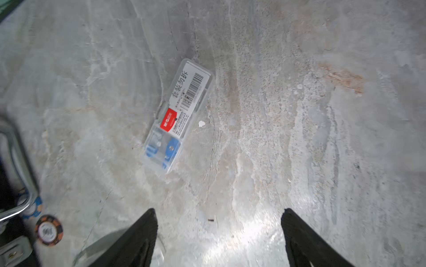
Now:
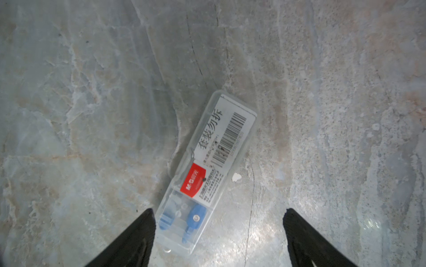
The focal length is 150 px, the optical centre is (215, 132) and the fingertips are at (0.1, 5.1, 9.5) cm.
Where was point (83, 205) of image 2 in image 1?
[95, 144]
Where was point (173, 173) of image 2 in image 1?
[156, 118]
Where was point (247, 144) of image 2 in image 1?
[207, 98]
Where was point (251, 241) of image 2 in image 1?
[213, 171]
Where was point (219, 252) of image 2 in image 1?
[190, 179]
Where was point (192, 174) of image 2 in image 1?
[167, 115]
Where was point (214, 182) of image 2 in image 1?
[182, 121]
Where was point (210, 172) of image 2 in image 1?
[180, 114]
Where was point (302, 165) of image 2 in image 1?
[248, 115]
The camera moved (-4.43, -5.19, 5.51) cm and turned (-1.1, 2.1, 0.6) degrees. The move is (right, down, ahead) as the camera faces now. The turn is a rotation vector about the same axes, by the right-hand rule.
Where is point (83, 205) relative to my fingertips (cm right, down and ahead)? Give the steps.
In image 1: (95, 144)
Lens distortion: small
Corrected for the turn = (95, 144) rotated by (1.1, -2.1, -0.6) degrees = (86, 143)
Shift in y = 143 − 205 = -62 px
Pixels from centre = 143 − 132 = 11 px
Depth = (focal length × move down − pixels from centre × move ahead) ÷ shift = (150 × (-5.19) − 11 × 5.51) ÷ (-62) = (-778.5 − 60.61) ÷ (-62) = -839.11 ÷ (-62) = 13.5 cm
Right of the camera ≈ -12.0 cm
Down from the camera ≈ 6.2 cm
Offset = (right, down, depth) − fingertips = (-12.0, 6.2, 13.5) − (0.1, 5.1, 9.5) = (-12.1, 1.1, 4.0) cm
Would the fingertips close on that exact spot? no
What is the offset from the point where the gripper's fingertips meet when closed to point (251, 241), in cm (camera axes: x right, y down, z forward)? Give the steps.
In image 1: (213, 171)
Lens distortion: small
Corrected for the turn = (213, 171) rotated by (1.1, -2.1, -0.6) degrees = (208, 168)
Shift in y = 168 − 241 = -73 px
Pixels from centre = 168 − 132 = 36 px
Depth = (focal length × move down − pixels from centre × move ahead) ÷ shift = (150 × (-5.19) − 36 × 5.51) ÷ (-73) = (-778.5 − 198.36) ÷ (-73) = -976.86 ÷ (-73) = 13.4 cm
Right of the camera ≈ 3.3 cm
Down from the camera ≈ 9.1 cm
Offset = (right, down, depth) − fingertips = (3.3, 9.1, 13.4) − (0.1, 5.1, 9.5) = (3.2, 4.0, 3.9) cm
Would the fingertips close on that exact spot? no
